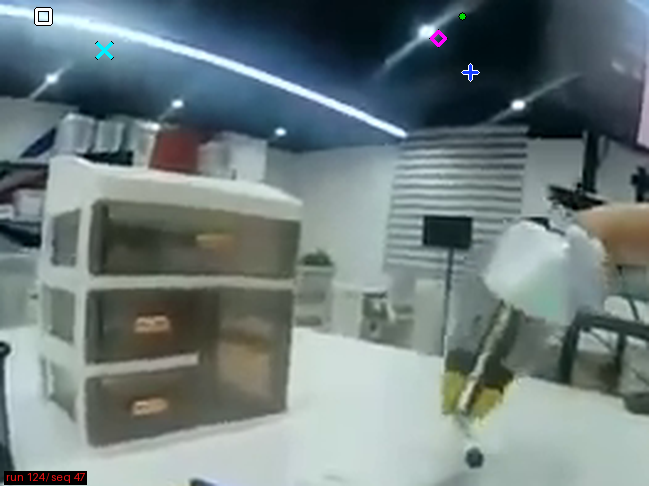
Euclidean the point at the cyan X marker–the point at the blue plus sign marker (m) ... 3.23
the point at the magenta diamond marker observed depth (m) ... 3.86
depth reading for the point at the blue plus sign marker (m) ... 4.32
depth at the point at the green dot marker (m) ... 3.47
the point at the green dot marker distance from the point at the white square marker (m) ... 2.95
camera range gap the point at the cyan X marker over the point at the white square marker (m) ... 1.18
